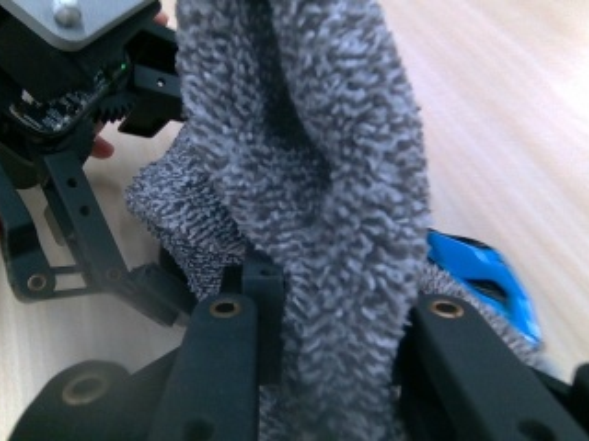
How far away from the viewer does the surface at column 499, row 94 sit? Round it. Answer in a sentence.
It's 10 inches away.
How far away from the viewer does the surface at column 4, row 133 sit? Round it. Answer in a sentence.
It's 5 inches away.
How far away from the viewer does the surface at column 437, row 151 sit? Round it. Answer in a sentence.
It's 9 inches away.
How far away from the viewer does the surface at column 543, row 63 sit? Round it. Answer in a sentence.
It's 10 inches away.
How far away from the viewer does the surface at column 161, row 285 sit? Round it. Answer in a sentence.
It's 5 inches away.
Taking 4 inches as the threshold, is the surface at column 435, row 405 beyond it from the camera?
no
